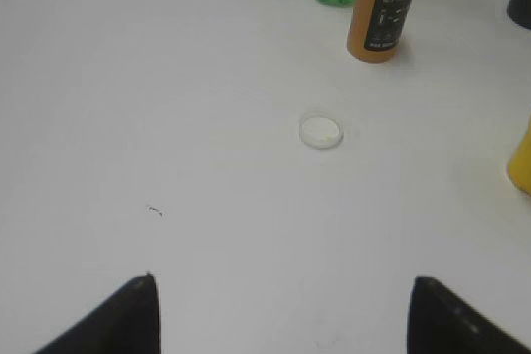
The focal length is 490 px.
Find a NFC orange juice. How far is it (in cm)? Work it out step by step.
Position in the image: (383, 14)
Edges: (355, 2), (407, 13)
Apparent span = sqrt((407 - 355)^2 + (13 - 2)^2) = 53 px
True span: about 4.9 cm
Depth = focal length * true span / apparent span = 490 * 4.9 / 53 = 45.3 cm
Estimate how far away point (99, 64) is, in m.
0.468
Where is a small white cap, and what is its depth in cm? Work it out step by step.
Position in the image: (320, 131)
Edges: (299, 132), (343, 132)
Apparent span = 343 - 299 = 44 px
True span: about 4.0 cm
Depth = focal length * true span / apparent span = 490 * 4.0 / 44 = 44.5 cm
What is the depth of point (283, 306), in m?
0.340
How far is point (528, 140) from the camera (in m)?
0.380
